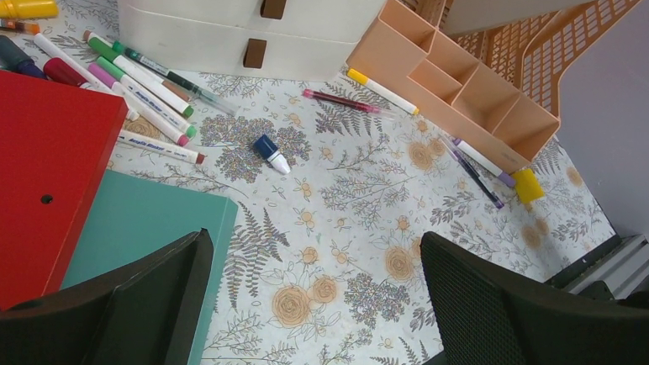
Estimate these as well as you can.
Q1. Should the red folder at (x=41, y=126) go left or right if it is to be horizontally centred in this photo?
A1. Right.

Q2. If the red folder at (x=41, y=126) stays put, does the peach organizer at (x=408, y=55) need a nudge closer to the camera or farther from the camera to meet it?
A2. Closer.

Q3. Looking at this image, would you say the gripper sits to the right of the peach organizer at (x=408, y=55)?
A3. No.

